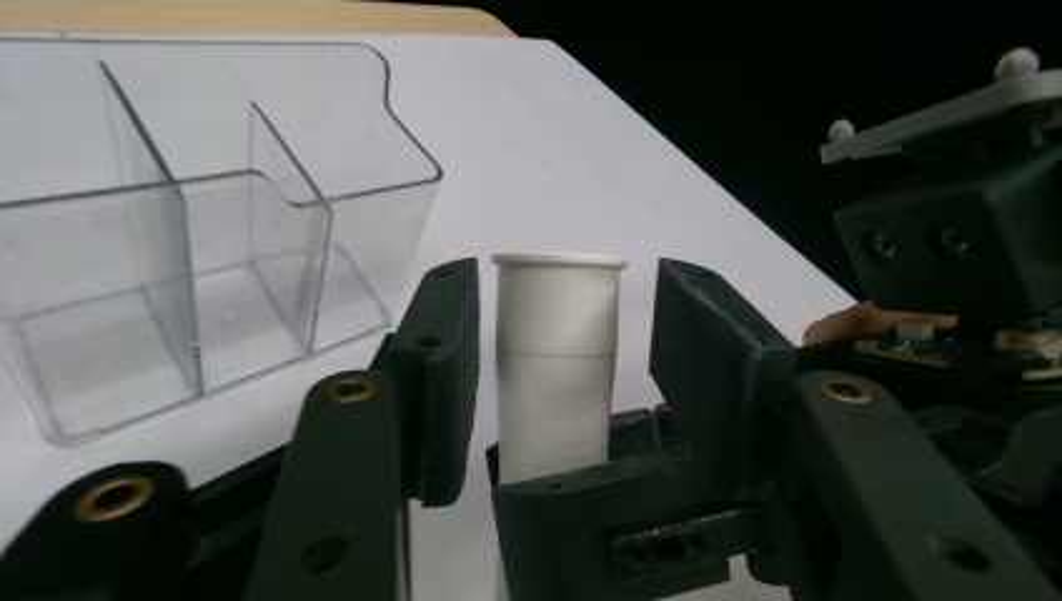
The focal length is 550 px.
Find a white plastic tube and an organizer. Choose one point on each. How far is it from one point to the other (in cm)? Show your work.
White plastic tube: at (559, 289), depth ≈ 10.3 cm
Organizer: at (219, 176), depth ≈ 13.3 cm
Difference across the image ≈ 8.7 cm
Depth difference = 13.3 − 10.3 = 3.0 cm
Straight-line distance = √(difference across the image² + depth difference²) = √(8.7² + 3.0²) = 9.2 cm
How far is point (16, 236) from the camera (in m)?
0.11
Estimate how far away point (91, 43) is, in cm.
14.7
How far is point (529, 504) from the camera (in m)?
0.09
